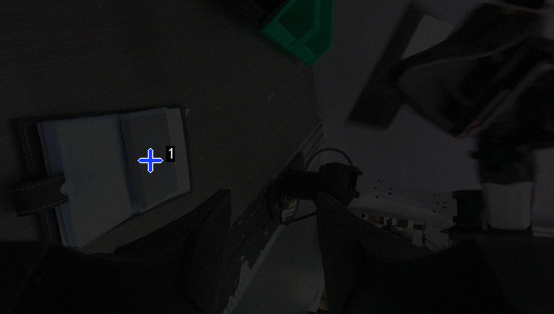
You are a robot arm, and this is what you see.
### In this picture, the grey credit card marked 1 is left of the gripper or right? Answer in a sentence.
To bring the tool in line with the grey credit card marked 1, nudge it left.

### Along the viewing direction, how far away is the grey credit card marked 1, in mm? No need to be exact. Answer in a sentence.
The distance between the camera and the grey credit card marked 1 comes out to 273 mm.

